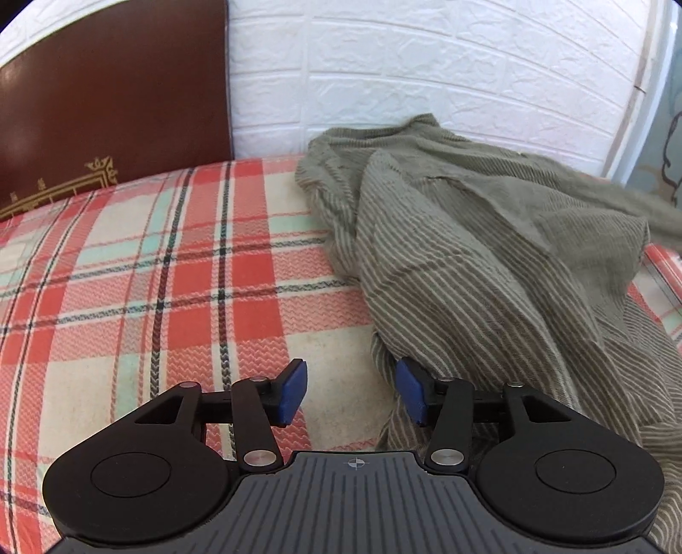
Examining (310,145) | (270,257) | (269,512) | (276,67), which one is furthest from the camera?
(310,145)

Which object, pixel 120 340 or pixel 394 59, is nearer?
pixel 120 340

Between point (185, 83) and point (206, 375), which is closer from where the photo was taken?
point (206, 375)

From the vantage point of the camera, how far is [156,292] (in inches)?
7.73

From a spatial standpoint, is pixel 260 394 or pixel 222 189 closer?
pixel 260 394

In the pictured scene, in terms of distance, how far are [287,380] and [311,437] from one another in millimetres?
60

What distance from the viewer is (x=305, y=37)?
0.842ft

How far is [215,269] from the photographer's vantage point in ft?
0.712

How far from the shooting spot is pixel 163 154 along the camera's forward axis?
11.54 inches

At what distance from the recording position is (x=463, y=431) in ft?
0.210

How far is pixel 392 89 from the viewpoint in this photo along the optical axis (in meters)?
0.320

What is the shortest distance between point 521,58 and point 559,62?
94 millimetres

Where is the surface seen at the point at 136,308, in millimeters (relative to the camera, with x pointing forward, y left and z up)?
(185, 147, -17)

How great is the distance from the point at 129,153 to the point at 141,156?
0.016m

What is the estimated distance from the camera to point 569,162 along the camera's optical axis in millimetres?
489

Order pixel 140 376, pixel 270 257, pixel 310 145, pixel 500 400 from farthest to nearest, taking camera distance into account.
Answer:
pixel 310 145
pixel 270 257
pixel 140 376
pixel 500 400

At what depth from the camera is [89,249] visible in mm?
218

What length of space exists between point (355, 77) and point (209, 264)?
0.255 meters

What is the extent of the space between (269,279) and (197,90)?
0.225m

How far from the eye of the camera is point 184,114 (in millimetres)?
271

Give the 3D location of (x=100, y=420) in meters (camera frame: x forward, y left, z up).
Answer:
(0.128, 0.142, -0.078)

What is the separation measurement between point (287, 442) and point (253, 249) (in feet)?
0.477

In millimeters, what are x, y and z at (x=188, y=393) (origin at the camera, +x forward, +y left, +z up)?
(80, 46, -31)
